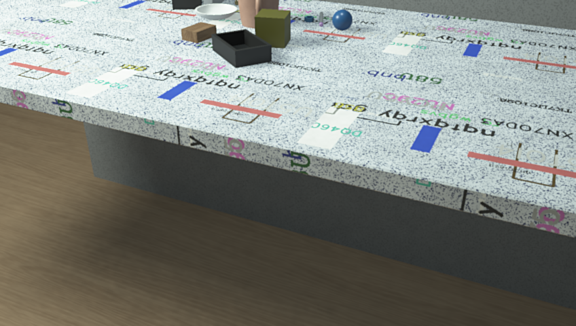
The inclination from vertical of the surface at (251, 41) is 0°.
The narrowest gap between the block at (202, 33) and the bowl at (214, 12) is 6 centimeters.
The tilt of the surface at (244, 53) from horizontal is 89°.
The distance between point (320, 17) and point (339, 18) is 8 centimeters.
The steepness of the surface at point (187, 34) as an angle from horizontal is 90°.
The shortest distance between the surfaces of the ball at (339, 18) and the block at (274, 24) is 9 centimeters.
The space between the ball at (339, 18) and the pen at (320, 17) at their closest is 2 centimeters.
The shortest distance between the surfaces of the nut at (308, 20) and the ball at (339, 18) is 5 centimeters.
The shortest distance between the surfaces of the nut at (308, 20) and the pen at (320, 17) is 1 centimeter.
